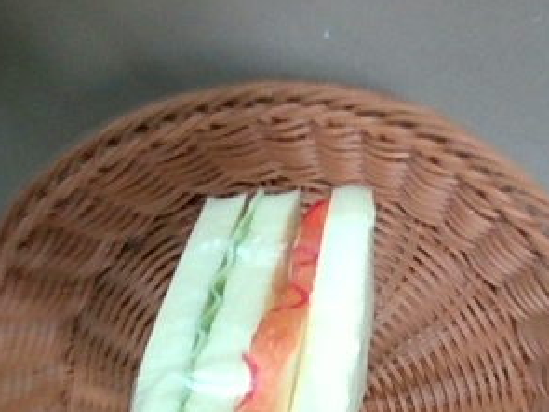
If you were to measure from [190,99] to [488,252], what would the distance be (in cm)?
13.4

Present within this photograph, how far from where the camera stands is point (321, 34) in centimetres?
33.0

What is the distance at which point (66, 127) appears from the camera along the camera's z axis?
0.352 m

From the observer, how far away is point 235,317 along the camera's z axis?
157 mm

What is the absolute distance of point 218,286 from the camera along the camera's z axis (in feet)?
0.545

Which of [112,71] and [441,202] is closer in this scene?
[441,202]

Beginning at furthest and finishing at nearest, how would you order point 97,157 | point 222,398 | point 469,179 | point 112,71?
point 112,71
point 97,157
point 469,179
point 222,398

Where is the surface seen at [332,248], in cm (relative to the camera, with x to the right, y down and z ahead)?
(1.4, 1.0, 17.1)

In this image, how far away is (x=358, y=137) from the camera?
0.282 metres

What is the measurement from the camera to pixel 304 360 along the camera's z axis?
148mm

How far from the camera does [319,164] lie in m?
0.307

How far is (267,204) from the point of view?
18.8 centimetres

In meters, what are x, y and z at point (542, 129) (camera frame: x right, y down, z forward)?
(0.118, -0.033, 0.315)

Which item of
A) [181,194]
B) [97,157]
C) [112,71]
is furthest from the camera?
[112,71]

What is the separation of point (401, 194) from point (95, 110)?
5.85 inches

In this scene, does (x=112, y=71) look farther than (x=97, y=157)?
Yes

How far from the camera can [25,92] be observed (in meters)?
0.355

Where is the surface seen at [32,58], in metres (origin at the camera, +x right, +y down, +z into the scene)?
(-0.112, -0.067, 0.354)

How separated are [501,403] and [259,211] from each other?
0.182m

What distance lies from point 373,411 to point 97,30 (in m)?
0.214

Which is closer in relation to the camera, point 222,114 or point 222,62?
point 222,114

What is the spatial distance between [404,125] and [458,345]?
0.334ft
